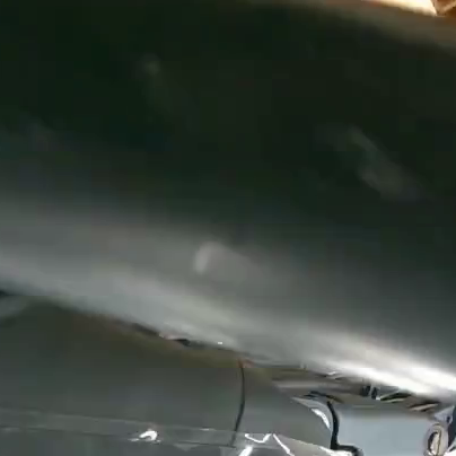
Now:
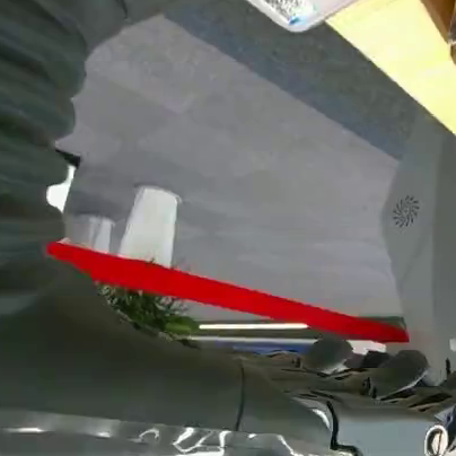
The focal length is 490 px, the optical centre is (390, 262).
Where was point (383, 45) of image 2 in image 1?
out of view
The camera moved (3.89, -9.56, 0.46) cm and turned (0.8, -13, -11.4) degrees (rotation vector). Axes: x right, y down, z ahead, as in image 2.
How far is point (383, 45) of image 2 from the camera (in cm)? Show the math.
Same point in image 1: out of view, so can't triangulate
Estimated depth ≈ 34.2 cm
